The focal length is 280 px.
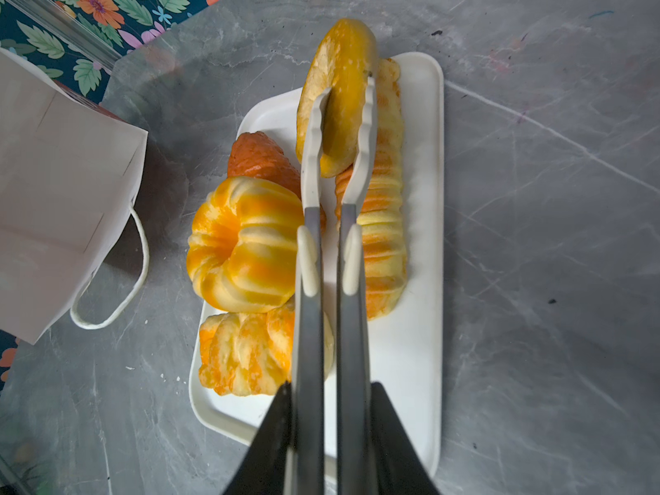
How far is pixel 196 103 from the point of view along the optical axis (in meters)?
0.401

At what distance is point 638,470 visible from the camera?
134 millimetres

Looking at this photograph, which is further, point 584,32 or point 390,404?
point 584,32

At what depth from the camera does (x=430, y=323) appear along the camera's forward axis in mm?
186

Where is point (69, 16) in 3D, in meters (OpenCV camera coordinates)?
(-0.542, -0.448, 0.560)

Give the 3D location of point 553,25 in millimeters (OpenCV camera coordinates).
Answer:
(161, -151, 197)

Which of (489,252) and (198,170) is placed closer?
(489,252)

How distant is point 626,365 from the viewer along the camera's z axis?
0.143 metres

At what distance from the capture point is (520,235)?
177mm

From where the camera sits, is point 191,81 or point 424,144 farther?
point 191,81

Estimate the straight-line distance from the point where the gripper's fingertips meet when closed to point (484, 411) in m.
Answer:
0.123

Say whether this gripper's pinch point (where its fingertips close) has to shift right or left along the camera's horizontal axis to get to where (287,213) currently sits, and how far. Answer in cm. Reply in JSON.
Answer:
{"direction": "left", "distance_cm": 2.5}

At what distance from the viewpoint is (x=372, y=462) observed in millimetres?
64

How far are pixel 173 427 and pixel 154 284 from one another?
0.156 metres

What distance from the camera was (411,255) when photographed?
0.201 metres

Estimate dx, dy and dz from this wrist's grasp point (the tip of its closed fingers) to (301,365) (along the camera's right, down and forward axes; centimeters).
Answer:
(-0.7, -1.4, -1.0)

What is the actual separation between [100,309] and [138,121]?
305 millimetres

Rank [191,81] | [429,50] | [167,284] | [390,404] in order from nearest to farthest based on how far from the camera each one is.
1. [390,404]
2. [429,50]
3. [167,284]
4. [191,81]

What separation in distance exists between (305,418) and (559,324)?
158 millimetres

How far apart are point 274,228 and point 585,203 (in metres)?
0.186

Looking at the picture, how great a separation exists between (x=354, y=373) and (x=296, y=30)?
0.382m

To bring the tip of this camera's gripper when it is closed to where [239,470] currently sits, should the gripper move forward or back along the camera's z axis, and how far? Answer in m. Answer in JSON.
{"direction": "back", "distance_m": 0.037}

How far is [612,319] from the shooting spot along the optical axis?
0.149m

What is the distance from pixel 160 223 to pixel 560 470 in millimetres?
437

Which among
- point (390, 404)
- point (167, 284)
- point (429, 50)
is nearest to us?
point (390, 404)

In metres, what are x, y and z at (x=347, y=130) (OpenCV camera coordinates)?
(0.010, -0.064, 0.160)

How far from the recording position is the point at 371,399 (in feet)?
0.275
